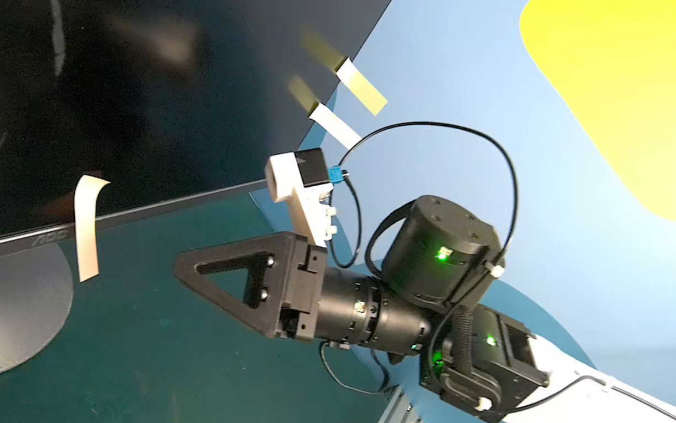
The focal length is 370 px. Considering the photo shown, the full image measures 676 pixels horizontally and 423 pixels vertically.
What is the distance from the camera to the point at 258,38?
270 mm

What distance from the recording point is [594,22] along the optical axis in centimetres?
56.9

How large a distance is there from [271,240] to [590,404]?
263mm

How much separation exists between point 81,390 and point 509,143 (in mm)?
663

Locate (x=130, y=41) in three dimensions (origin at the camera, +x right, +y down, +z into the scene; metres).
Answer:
(-0.109, -0.082, 0.191)

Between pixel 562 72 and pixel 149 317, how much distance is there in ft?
2.140

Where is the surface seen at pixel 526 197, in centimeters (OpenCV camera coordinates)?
(29.2, -1.5, 63.5)

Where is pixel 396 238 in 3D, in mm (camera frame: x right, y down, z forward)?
(41, 21, 283)

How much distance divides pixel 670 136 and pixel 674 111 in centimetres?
3.0

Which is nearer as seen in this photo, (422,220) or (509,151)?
(422,220)

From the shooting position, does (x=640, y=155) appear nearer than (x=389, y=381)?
Yes

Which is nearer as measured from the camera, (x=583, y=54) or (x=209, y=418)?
(x=209, y=418)

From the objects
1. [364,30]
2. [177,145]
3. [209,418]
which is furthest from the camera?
[209,418]

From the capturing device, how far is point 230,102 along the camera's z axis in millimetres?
296

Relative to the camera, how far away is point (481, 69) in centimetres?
63.1

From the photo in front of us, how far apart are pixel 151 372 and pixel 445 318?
35.0 centimetres

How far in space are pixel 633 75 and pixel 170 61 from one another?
1.951ft

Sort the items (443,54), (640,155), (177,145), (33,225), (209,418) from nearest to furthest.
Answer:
(33,225) → (177,145) → (209,418) → (640,155) → (443,54)

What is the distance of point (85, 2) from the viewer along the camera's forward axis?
162 mm

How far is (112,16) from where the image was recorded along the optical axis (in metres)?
0.175

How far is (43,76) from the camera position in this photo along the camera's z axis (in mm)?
166

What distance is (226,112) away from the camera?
30.2cm

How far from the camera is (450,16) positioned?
0.638 m
